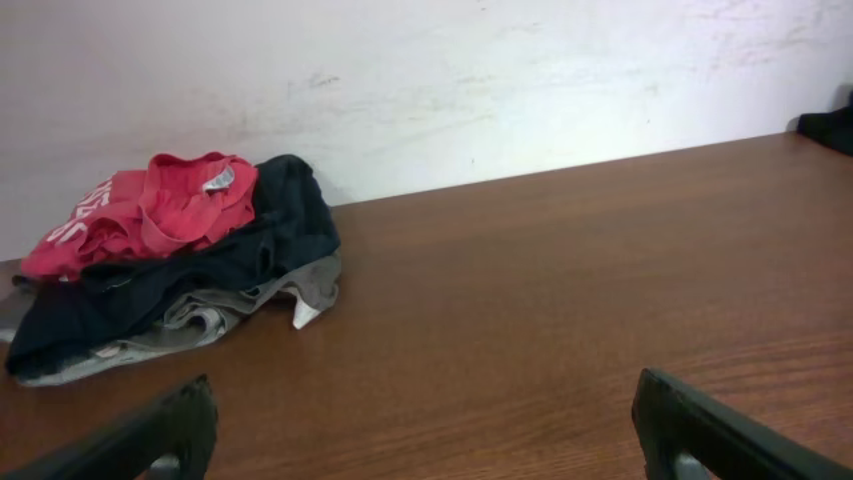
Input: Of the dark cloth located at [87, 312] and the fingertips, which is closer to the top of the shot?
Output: the dark cloth located at [87, 312]
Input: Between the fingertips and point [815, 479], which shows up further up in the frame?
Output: the fingertips
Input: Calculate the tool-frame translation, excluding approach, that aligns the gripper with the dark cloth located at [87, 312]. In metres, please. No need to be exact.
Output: 0.29 left, 0.14 down
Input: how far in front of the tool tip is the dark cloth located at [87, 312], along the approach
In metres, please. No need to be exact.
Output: 0.23
